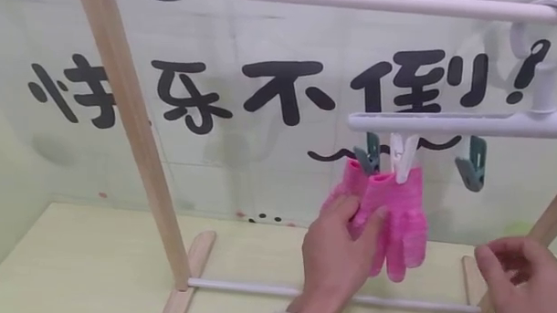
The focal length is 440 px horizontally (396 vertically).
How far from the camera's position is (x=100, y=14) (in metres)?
0.352

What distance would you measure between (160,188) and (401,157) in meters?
0.261

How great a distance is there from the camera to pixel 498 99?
20.19 inches

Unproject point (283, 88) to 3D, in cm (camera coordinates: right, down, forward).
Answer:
(0.8, -9.0, 54.4)

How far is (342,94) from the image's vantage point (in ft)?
1.764

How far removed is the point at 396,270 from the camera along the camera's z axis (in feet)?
1.663

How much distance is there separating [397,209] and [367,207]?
0.034 m

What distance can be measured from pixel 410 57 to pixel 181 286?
1.451 ft

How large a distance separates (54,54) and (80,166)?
0.741 ft

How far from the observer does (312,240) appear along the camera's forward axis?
0.449 m

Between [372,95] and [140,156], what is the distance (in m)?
0.275

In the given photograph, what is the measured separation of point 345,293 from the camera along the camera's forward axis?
40.3 centimetres

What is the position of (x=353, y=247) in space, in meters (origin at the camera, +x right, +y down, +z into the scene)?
(0.075, 0.100, 0.422)

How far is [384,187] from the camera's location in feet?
1.439

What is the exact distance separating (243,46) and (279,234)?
0.349 meters

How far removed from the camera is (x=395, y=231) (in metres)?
0.477

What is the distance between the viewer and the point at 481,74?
1.624ft

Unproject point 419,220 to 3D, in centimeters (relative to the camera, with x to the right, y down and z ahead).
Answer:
(15.5, 7.7, 46.2)
